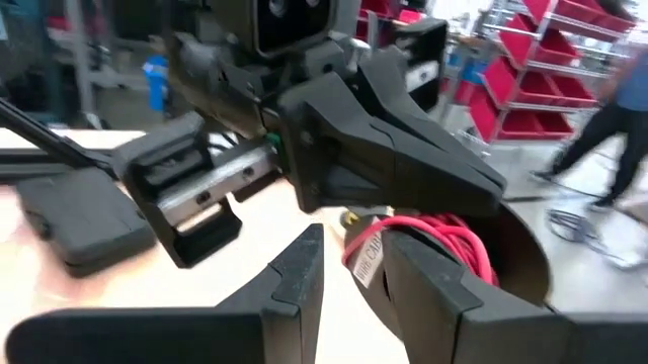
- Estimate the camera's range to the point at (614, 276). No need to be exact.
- 6 feet
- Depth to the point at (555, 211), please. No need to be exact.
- 8 feet
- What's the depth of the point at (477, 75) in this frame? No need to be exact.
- 10 feet
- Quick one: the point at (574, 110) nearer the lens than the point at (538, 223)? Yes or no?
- No
